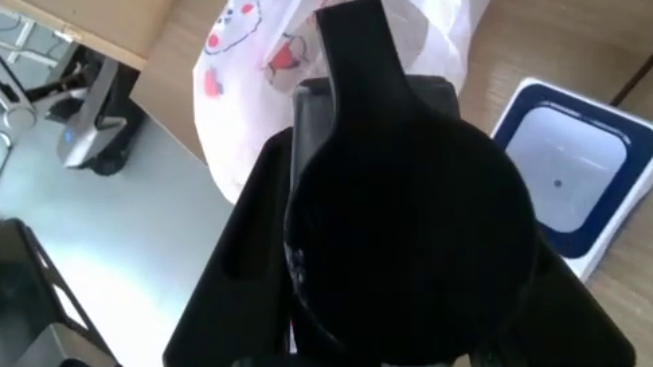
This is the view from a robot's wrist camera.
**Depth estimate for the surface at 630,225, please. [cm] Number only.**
29.5

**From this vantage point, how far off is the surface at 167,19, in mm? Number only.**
663

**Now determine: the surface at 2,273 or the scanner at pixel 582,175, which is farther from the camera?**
surface at 2,273

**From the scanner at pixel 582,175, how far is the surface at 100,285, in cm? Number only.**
200.9

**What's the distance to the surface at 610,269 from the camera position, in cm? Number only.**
29.8

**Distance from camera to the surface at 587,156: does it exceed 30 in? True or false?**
False

